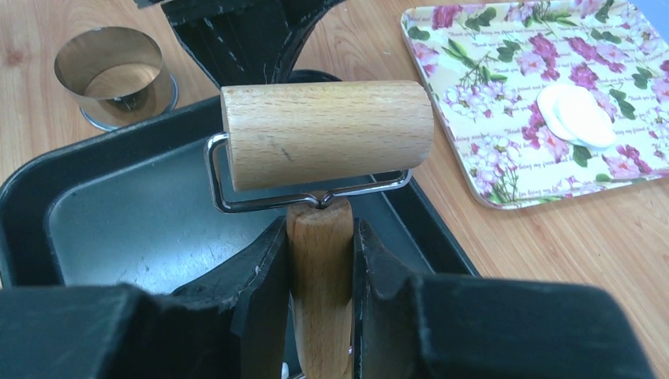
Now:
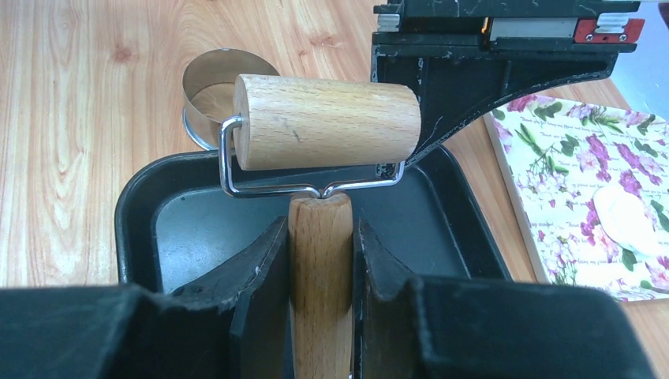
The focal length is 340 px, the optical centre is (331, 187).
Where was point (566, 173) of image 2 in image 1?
[504, 80]
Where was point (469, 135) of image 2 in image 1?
[388, 62]
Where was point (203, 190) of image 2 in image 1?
[103, 167]
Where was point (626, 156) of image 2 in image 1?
[579, 49]
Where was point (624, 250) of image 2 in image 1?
[575, 147]
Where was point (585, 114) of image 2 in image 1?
[527, 15]
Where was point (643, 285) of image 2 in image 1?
[599, 179]
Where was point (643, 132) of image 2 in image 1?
[603, 19]
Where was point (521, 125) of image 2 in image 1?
[450, 40]
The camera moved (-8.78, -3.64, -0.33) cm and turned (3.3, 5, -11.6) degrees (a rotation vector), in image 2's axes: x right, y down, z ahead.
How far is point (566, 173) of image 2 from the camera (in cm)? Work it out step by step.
In image 1: (504, 80)
Lens distortion: small
Without the rotation = (504, 80) rotated by (-3.3, -5, 11.6) degrees = (481, 137)
Disparity in x = 481 - 566 = -85 px
Pixels from centre = 481 - 331 = 150 px
Depth = (focal length * move right - pixels from centre * move ahead) / disparity = (340 * (-8.78) - 150 * (-0.33)) / (-85) = (-2985.2 - (-49.5)) / (-85) = -2935.7 / (-85) = 34.5 cm
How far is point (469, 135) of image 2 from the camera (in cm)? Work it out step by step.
In image 1: (388, 62)
Lens distortion: small
Without the rotation = (388, 62) rotated by (-3.3, -5, 11.6) degrees = (378, 96)
Disparity in x = 378 - 469 = -91 px
Pixels from centre = 378 - 331 = 47 px
Depth = (focal length * move right - pixels from centre * move ahead) / disparity = (340 * (-8.78) - 47 * (-0.33)) / (-91) = (-2985.2 - (-15.51)) / (-91) = -2969.69 / (-91) = 32.6 cm
